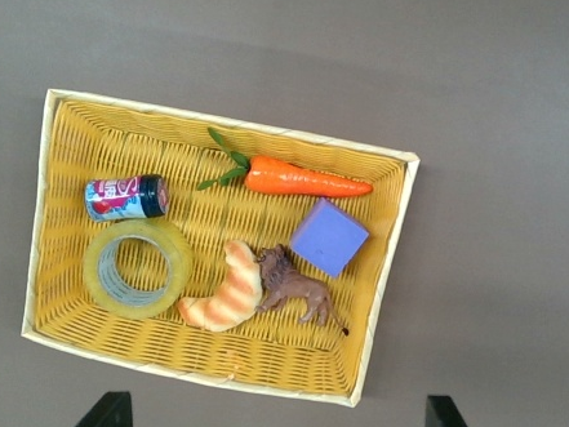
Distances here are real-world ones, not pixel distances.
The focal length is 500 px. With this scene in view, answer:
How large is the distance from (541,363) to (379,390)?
20.6cm

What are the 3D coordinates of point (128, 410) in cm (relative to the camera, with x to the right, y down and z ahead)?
(-4.6, 5.9, 14.9)

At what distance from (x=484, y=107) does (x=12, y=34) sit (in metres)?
0.546

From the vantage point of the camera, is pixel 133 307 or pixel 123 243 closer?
pixel 133 307

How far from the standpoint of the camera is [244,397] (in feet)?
2.071

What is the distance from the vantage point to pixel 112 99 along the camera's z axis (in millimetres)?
523

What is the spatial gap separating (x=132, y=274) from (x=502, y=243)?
449 mm

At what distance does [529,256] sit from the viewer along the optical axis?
58.5 cm

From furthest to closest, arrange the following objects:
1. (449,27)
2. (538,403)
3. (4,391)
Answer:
(4,391) > (538,403) > (449,27)

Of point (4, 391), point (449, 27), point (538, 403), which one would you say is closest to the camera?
point (449, 27)

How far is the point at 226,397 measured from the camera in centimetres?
63.3

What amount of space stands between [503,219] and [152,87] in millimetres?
440

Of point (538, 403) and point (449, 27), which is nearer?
point (449, 27)

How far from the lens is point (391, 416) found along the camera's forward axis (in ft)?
2.043

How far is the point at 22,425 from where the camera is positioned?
0.653 m

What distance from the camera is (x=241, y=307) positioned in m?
0.575

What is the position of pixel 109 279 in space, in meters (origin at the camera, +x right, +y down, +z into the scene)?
(-0.199, 0.075, 0.581)

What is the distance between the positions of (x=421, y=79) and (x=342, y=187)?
0.507ft

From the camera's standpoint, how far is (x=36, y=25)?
0.584 metres

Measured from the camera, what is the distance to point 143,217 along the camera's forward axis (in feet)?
1.849

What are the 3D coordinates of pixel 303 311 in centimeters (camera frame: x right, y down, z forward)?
(2.4, 11.9, 60.1)

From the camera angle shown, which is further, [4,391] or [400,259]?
[4,391]

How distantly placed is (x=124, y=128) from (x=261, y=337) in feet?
0.960
